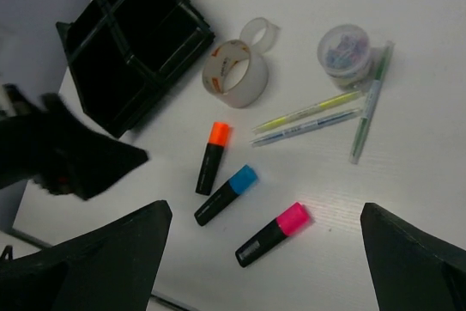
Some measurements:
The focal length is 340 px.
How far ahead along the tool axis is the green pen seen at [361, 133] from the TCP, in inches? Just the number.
7.7
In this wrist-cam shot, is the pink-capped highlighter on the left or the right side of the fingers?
right
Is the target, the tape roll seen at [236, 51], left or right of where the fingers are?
left
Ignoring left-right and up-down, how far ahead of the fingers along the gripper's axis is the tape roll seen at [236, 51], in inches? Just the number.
14.2
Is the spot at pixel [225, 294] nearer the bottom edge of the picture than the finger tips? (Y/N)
Y.
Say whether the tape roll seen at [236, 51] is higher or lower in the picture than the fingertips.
Higher.
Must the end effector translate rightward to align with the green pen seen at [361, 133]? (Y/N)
Y.
